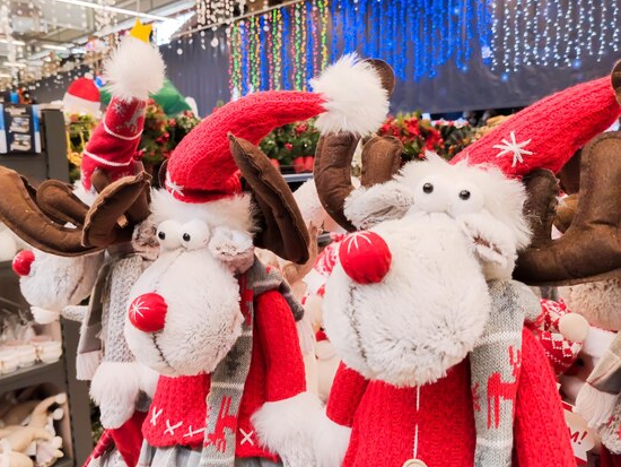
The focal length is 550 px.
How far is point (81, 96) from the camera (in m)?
2.31
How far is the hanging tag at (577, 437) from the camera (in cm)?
99.8
